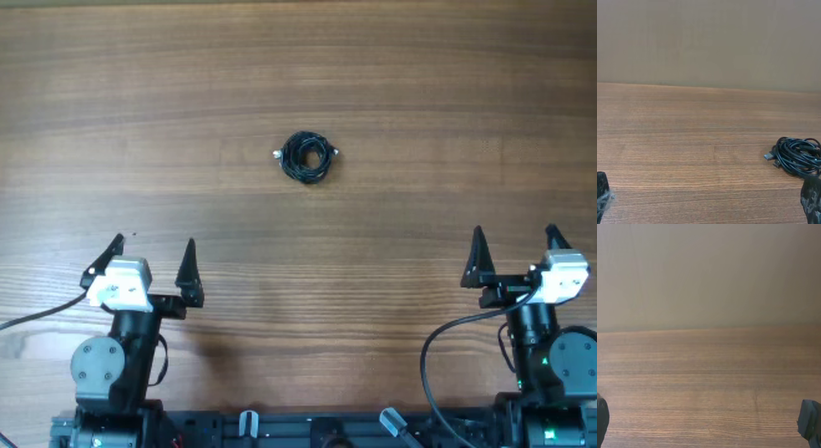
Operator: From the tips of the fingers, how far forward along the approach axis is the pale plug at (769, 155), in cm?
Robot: approx. 22.8cm
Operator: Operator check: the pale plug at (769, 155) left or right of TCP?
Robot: right
